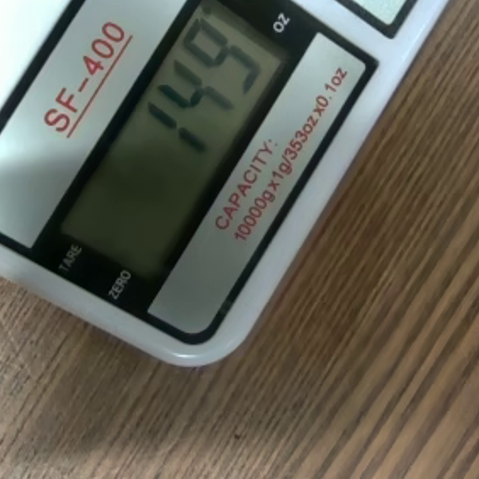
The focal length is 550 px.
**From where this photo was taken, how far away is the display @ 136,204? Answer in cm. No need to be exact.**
10 centimetres

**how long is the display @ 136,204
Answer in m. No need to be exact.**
0.05 metres

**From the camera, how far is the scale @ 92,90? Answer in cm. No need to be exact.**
10 centimetres

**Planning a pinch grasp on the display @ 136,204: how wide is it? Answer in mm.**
19 millimetres

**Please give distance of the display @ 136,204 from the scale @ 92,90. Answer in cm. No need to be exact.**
2 centimetres

